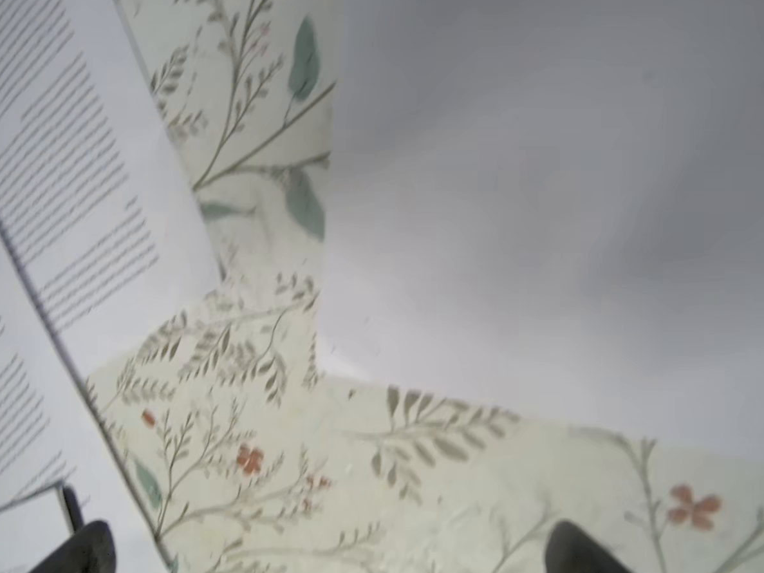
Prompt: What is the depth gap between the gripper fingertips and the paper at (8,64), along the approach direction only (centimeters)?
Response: 22.9 centimetres

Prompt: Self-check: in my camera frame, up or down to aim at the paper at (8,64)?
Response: Up

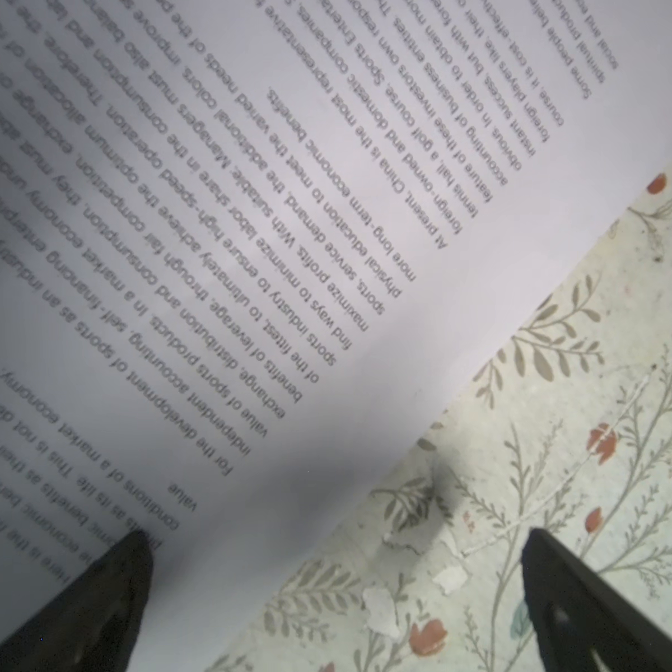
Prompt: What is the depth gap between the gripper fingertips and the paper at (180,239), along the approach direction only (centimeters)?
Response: 3.3 centimetres

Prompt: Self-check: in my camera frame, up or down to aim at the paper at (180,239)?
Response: Up

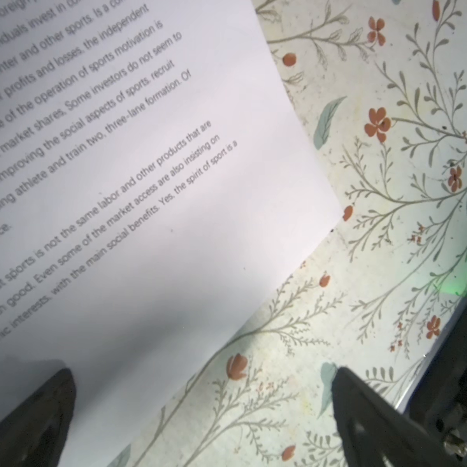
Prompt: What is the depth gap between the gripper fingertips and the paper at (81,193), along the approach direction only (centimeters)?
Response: 3.0 centimetres

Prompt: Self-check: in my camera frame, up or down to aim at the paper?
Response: Up

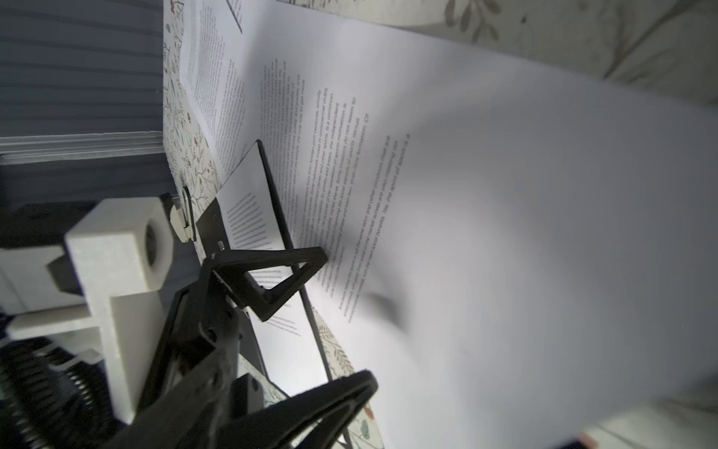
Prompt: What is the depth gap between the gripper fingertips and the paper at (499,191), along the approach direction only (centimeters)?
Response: 2.8 centimetres

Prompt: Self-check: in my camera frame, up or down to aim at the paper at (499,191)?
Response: Up

